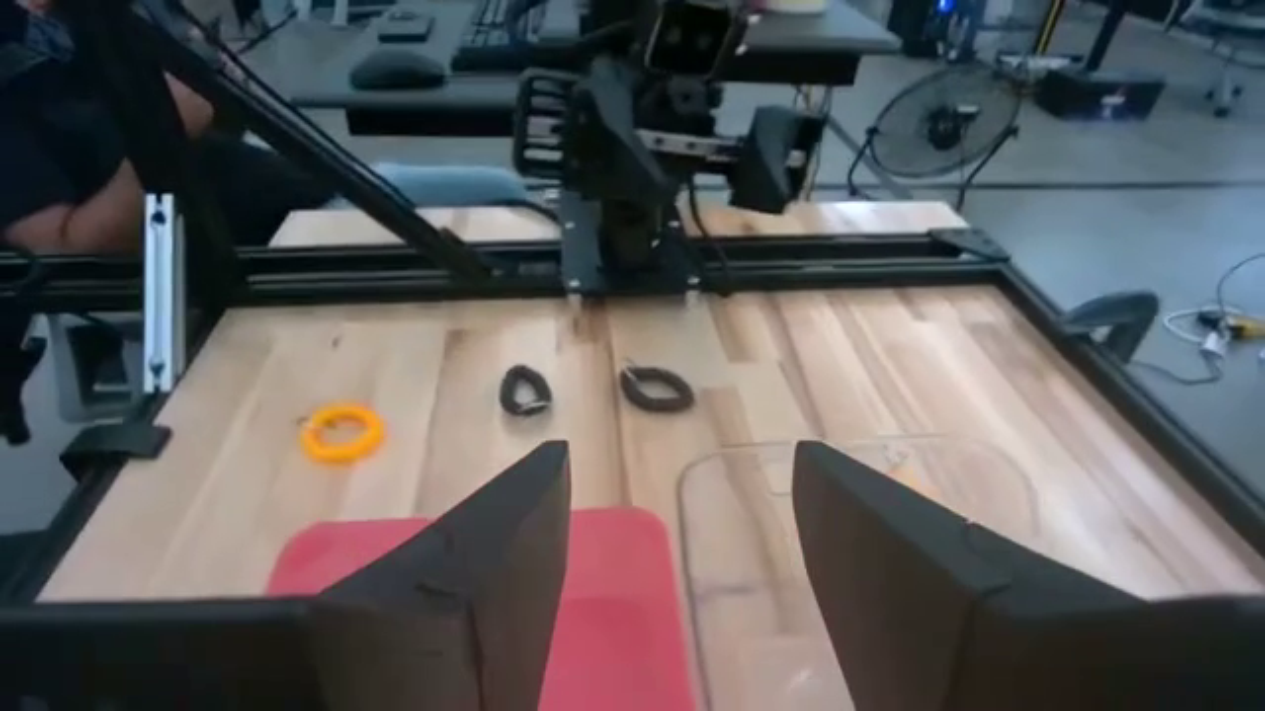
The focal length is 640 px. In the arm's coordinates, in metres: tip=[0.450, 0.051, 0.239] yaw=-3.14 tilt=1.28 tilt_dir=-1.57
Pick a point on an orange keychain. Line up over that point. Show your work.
Orange keychain: at (337, 413)
Where the gripper would land: below the picture
Error right in the picture ~ -0.217 m
Error up in the picture ~ 0.266 m
Picture right, in the arm's axes = (cos(yaw), sin(yaw)) = (cos(-3.14), sin(-3.14)) = (-1.000, -0.002)
Picture up, in the arm's axes = (-sin(yaw), cos(yaw)) = (0.002, -1.000)
Move = error right * picture right + error up * picture up = -0.217 * (-1.000, -0.002) + 0.266 * (0.002, -1.000) = (0.218, -0.266) m
New position = tip + move = (0.450, 0.051) + (0.218, -0.266) = (0.668, -0.215) m
Length of the move = sqrt(0.218**2 + (-0.266)**2) = 0.344 m
Lined up already (within 0.02 m)? 0.344 >= 0.02, so no
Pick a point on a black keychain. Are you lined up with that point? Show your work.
Black keychain: at (520, 376)
Where the gripper would land: below the picture
Error right in the picture ~ -0.090 m
Error up in the picture ~ 0.311 m
Picture right, in the arm's axes = (cos(yaw), sin(yaw)) = (cos(-3.14), sin(-3.14)) = (-1.000, -0.002)
Picture up, in the arm's axes = (-sin(yaw), cos(yaw)) = (0.002, -1.000)
Move = error right * picture right + error up * picture up = -0.090 * (-1.000, -0.002) + 0.311 * (0.002, -1.000) = (0.091, -0.311) m
New position = tip + move = (0.450, 0.051) + (0.091, -0.311) = (0.541, -0.260) m
Length of the move = sqrt(0.091**2 + (-0.311)**2) = 0.324 m
Lined up (within 0.02 m)? 0.324 >= 0.02, so no
